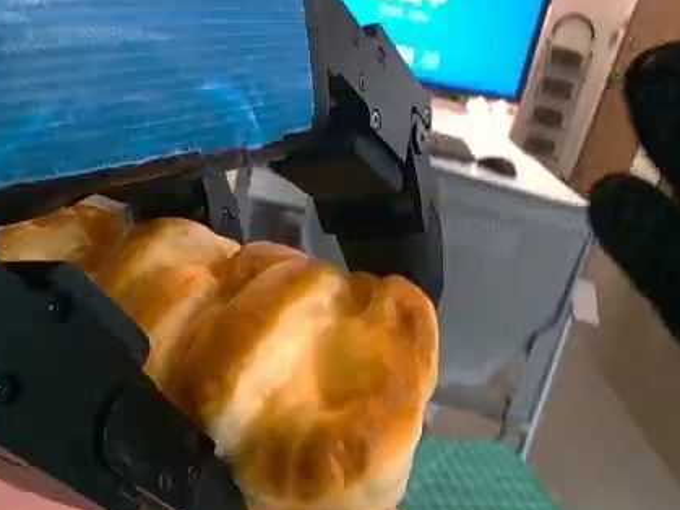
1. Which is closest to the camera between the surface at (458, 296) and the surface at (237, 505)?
surface at (237, 505)
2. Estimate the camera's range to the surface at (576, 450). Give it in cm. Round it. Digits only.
195
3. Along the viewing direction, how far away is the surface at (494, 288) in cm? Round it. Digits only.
103
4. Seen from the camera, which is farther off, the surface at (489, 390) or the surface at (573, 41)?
surface at (573, 41)
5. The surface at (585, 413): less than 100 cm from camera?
No.
